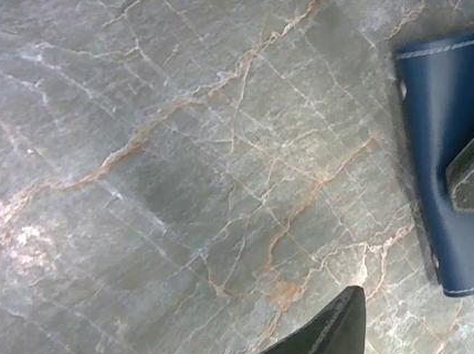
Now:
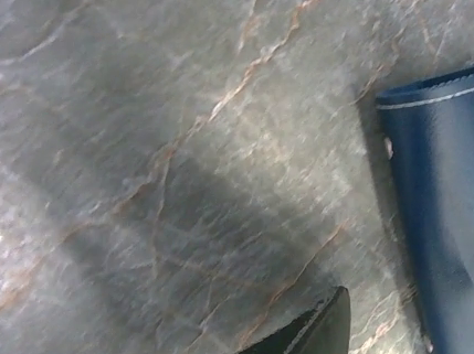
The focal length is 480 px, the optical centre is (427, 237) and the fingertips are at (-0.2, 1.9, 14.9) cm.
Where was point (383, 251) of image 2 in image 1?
[405, 164]
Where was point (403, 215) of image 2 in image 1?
[412, 147]
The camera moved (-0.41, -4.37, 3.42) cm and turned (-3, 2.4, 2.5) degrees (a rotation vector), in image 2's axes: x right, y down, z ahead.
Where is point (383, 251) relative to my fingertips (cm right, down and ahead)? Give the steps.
Same point in image 1: (405, 164)
Lens distortion: small
With the camera's turn undone = (405, 164) rotated by (3, -2.4, -2.5) degrees = (381, 139)
Parallax in y = 139 - 251 = -112 px
Pixels from centre = 139 - 237 = -98 px
Depth = (focal length * move down - pixels from centre * move ahead) / parallax = (480 * (-4.37) - (-98) * 3.42) / (-112) = (-2097.6 - (-335.16)) / (-112) = -1762.44 / (-112) = 15.7 cm
Right of the camera = (x - centre x) * depth / focal length = (383 - 427) * 15.7 / 480 = -1.4 cm
Down from the camera = (y - centre y) * depth / focal length = (251 - 237) * 15.7 / 480 = 0.5 cm
From the fingertips = (right, down, depth) - fingertips = (-1.4, 0.5, 15.7) - (-0.2, 1.9, 14.9) = (-1.2, -1.4, 0.8) cm
Between the fingers? no
